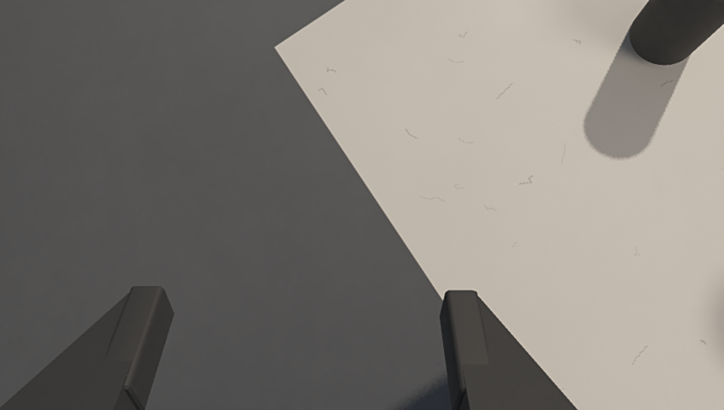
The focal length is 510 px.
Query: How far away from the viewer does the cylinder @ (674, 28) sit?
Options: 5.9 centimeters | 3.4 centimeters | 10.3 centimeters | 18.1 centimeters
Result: 18.1 centimeters
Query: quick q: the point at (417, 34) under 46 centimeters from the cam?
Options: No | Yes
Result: Yes
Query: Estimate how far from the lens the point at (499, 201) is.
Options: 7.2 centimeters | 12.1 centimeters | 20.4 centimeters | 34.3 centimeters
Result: 20.4 centimeters
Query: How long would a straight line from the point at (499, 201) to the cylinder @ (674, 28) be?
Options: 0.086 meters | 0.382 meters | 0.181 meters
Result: 0.086 meters
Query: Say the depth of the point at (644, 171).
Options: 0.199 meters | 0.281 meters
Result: 0.199 meters
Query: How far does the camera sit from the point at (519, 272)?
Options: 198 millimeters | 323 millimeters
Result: 198 millimeters
